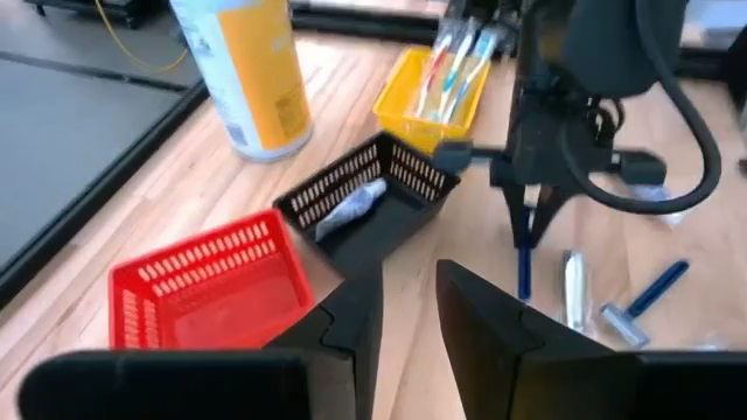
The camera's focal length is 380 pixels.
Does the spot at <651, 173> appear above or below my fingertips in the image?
above
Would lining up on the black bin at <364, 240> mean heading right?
no
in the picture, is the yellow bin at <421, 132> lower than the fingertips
no
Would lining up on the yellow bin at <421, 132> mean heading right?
yes
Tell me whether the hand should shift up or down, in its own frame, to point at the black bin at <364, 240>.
down
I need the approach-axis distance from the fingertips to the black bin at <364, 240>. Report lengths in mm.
266 mm
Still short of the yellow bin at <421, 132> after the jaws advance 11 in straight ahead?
yes
